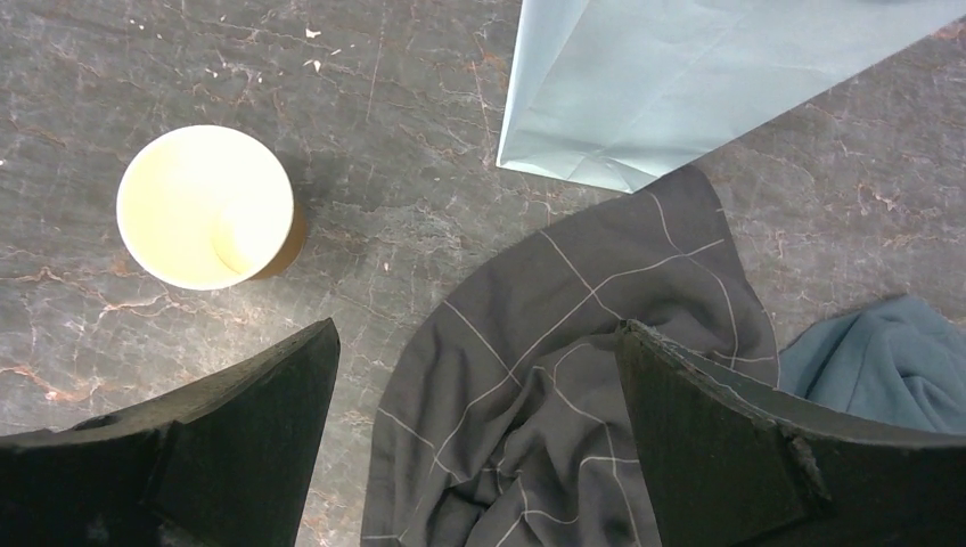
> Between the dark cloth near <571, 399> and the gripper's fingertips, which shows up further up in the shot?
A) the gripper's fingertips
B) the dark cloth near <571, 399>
A
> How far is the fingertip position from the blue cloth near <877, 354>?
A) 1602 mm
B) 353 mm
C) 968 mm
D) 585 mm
B
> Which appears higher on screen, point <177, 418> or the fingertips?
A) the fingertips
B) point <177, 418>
A
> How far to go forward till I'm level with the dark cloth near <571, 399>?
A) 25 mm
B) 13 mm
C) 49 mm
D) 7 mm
C
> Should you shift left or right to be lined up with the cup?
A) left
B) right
A
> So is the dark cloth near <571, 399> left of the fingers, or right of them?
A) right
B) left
A
